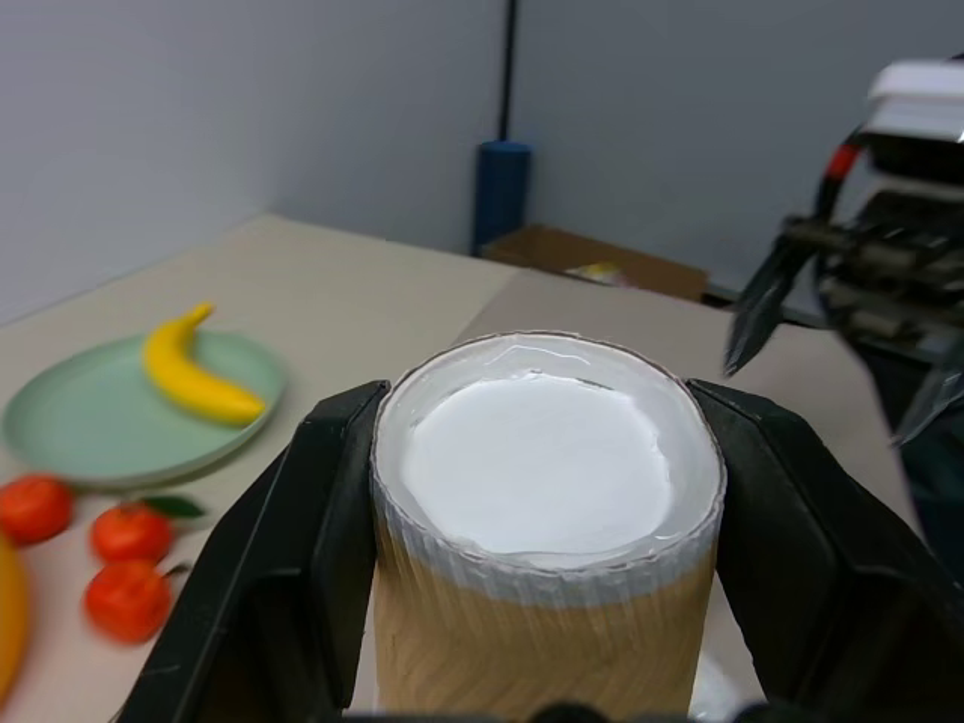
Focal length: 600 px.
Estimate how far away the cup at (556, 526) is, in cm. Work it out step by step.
Real span ≈ 4.5 cm
Edges: (377, 526), (719, 526)
Span in pixels = 719 - 377 = 342 px
Distance from the camera = focal length * real span / span in pixels = 600 * 4.5 / 342 = 7.9 cm
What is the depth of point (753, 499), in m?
0.075
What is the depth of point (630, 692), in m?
0.078
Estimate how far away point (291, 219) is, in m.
0.918
